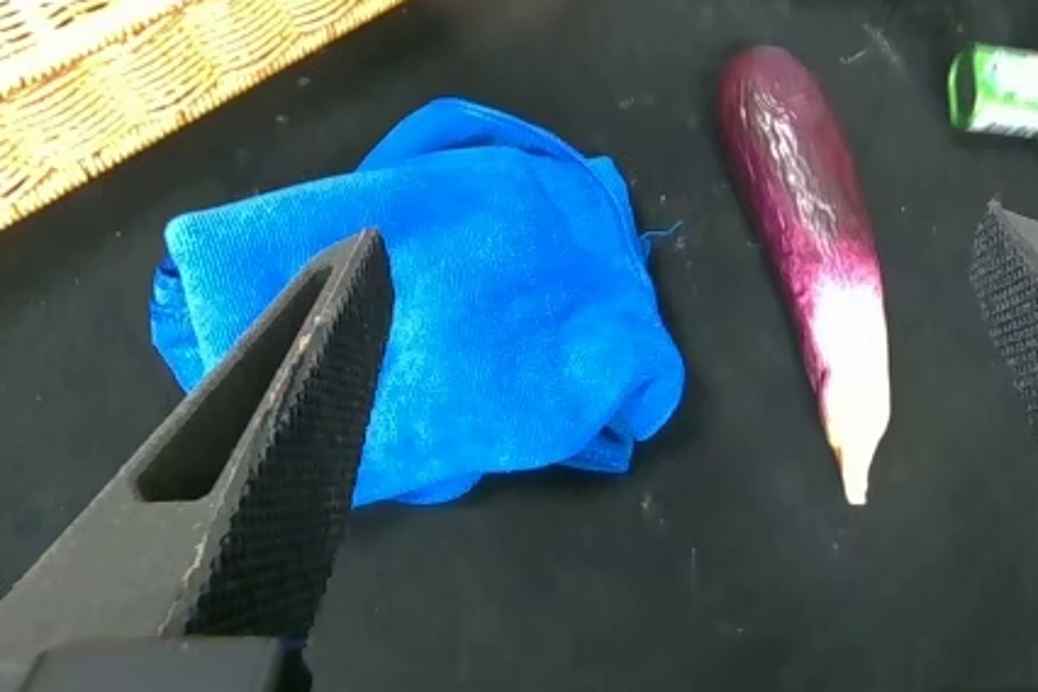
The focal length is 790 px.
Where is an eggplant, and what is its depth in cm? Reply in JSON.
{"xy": [783, 140], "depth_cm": 28.6}
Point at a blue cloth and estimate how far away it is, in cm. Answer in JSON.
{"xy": [532, 361], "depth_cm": 24.5}
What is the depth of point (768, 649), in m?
0.27
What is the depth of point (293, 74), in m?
0.30
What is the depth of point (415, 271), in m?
0.24
